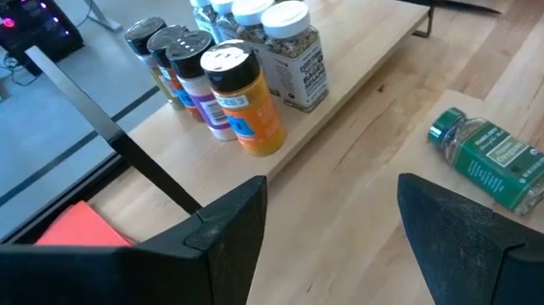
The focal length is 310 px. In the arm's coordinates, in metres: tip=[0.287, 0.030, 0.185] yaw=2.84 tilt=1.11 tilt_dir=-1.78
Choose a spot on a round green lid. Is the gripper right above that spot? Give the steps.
Round green lid: at (453, 114)
Going straight down, the gripper lands: below the picture
Error right in the picture: about 0.119 m
Error up in the picture: about 0.167 m
Picture right, in the arm's axes = (cos(yaw), sin(yaw)) = (cos(2.84), sin(2.84)) = (-0.955, 0.297)
Picture up, in the arm's axes = (-sin(yaw), cos(yaw)) = (-0.297, -0.955)
Move = error right * picture right + error up * picture up = 0.119 * (-0.955, 0.297) + 0.167 * (-0.297, -0.955) = (-0.163, -0.124) m
Goal = tip + move = (0.287, 0.030) + (-0.163, -0.124) = (0.124, -0.094) m
Length of the move = sqrt((-0.163)^2 + (-0.124)^2) = 0.205 m
Lined up (within 0.02 m)? 0.205 >= 0.02, so no
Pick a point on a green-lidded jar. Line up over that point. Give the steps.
Green-lidded jar: at (506, 166)
Going straight down, the gripper lands: below the picture
Error right in the picture: about 0.139 m
Error up in the picture: about 0.098 m
Picture right, in the arm's axes = (cos(yaw), sin(yaw)) = (cos(2.84), sin(2.84)) = (-0.955, 0.297)
Picture up, in the arm's axes = (-sin(yaw), cos(yaw)) = (-0.297, -0.955)
Move = error right * picture right + error up * picture up = 0.139 * (-0.955, 0.297) + 0.098 * (-0.297, -0.955) = (-0.162, -0.052) m
Goal = tip + move = (0.287, 0.030) + (-0.162, -0.052) = (0.125, -0.022) m
Length of the move = sqrt((-0.162)^2 + (-0.052)^2) = 0.170 m
Lined up already (within 0.02 m)? 0.170 >= 0.02, so no
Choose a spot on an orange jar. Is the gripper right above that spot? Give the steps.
Orange jar: at (229, 64)
Going straight down, the gripper lands: below the picture
Error right in the picture: about -0.073 m
Error up in the picture: about 0.144 m
Picture right, in the arm's axes = (cos(yaw), sin(yaw)) = (cos(2.84), sin(2.84)) = (-0.955, 0.297)
Picture up, in the arm's axes = (-sin(yaw), cos(yaw)) = (-0.297, -0.955)
Move = error right * picture right + error up * picture up = -0.073 * (-0.955, 0.297) + 0.144 * (-0.297, -0.955) = (0.027, -0.159) m
Goal = tip + move = (0.287, 0.030) + (0.027, -0.159) = (0.314, -0.129) m
Length of the move = sqrt(0.027^2 + (-0.159)^2) = 0.161 m
Lined up (within 0.02 m)? 0.161 >= 0.02, so no
